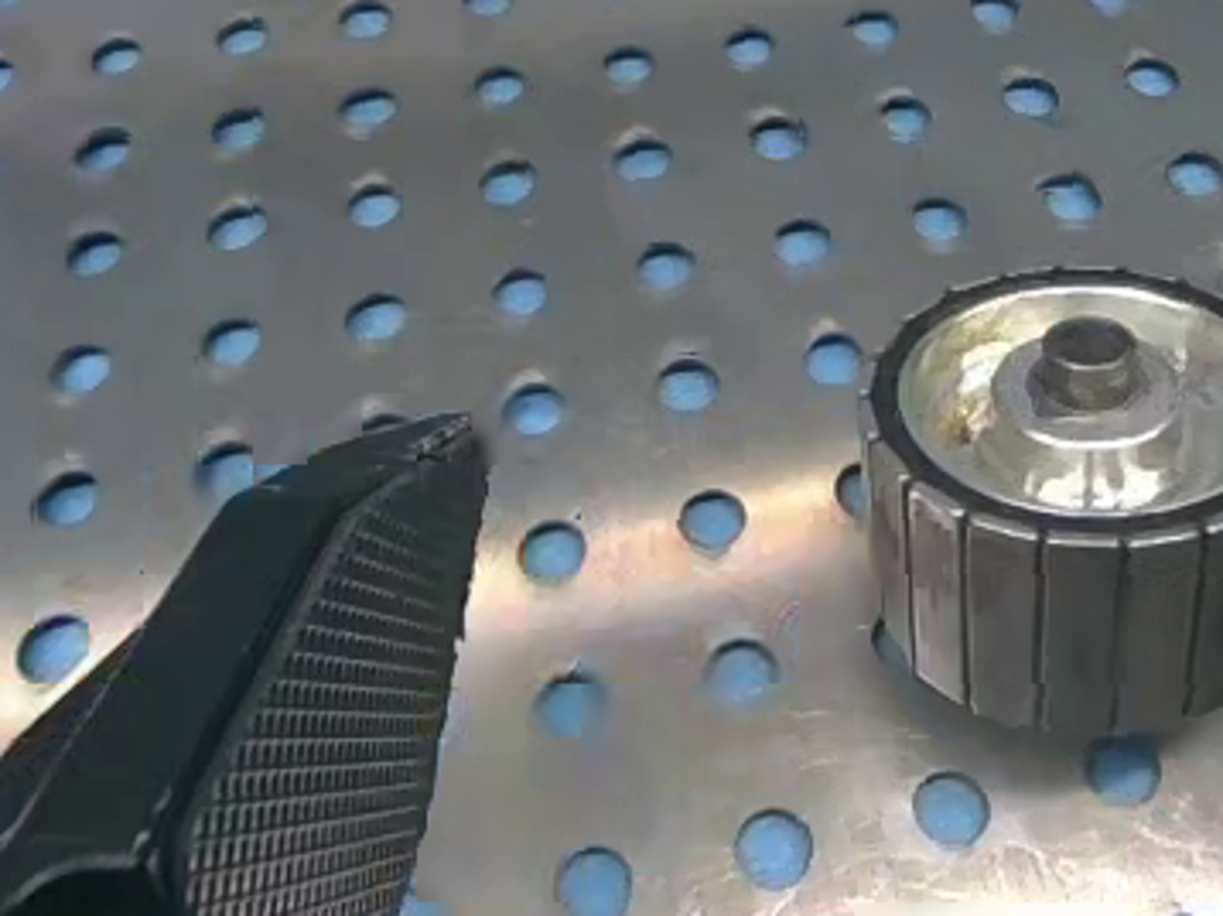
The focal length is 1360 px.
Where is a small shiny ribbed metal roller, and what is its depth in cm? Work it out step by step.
Position in the image: (1091, 439)
Edges: (1030, 725), (1129, 274)
Span in the image = sqrt((1129 - 1030)**2 + (725 - 274)**2) = 462 px
Physical span ~ 4.8 cm
Depth = focal length * physical span / span in the image = 1360 * 4.8 / 462 = 14.1 cm
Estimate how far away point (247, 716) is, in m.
0.06
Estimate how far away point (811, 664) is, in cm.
15.2
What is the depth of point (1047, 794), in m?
0.14
